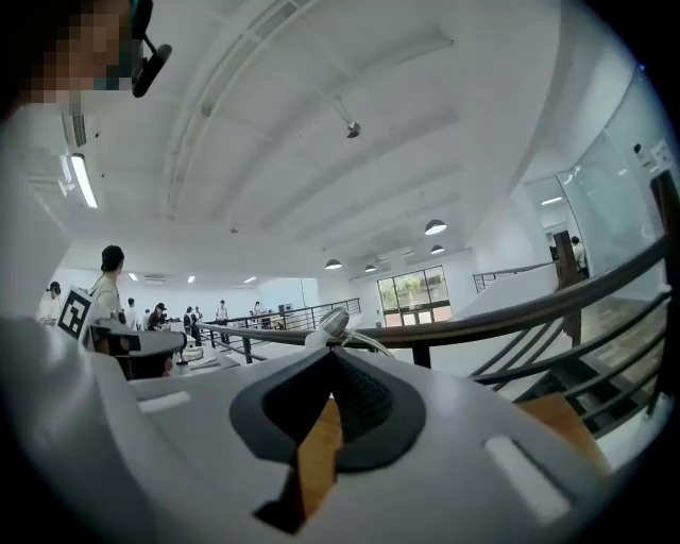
> What is the direct line distance between the lamp @ (x=329, y=324) and point (x=214, y=196)?
approx 398 cm
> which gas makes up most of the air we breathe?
nitrogen
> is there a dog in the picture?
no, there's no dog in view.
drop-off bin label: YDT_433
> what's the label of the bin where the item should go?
YDT_433
> In this picture, how far from the camera is the lamp @ (x=329, y=324)?
That's 33 cm.
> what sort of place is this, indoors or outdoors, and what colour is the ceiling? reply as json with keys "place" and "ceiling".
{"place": "indoors", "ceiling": "white"}
> How far back from the lens is point (x=414, y=153)?
It's roughly 262 cm from the lens.
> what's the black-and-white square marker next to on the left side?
it's next to a person wearing a dark cap.
